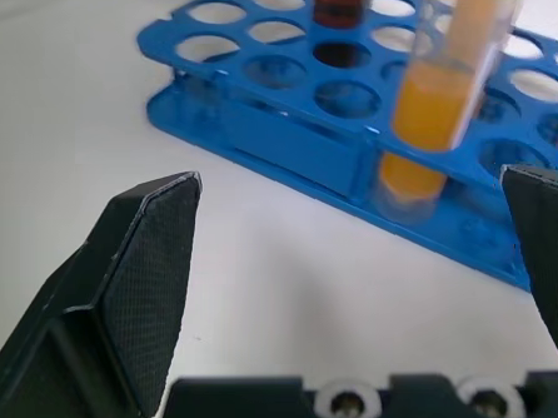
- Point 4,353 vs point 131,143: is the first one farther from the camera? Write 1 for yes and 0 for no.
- 0
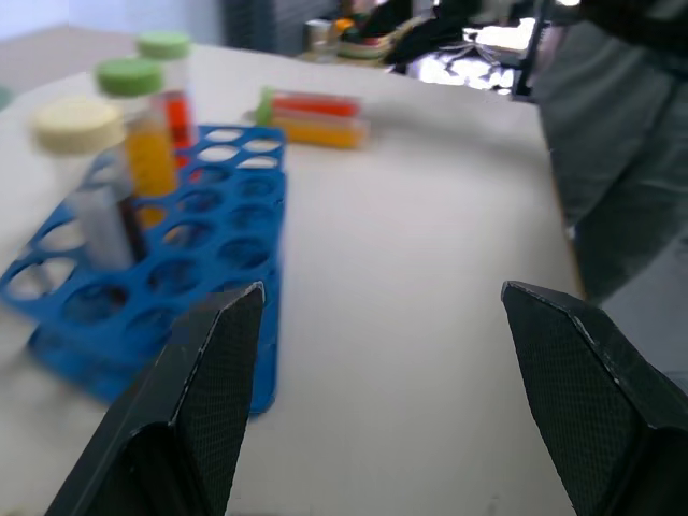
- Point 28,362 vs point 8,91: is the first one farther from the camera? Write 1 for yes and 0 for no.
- 0
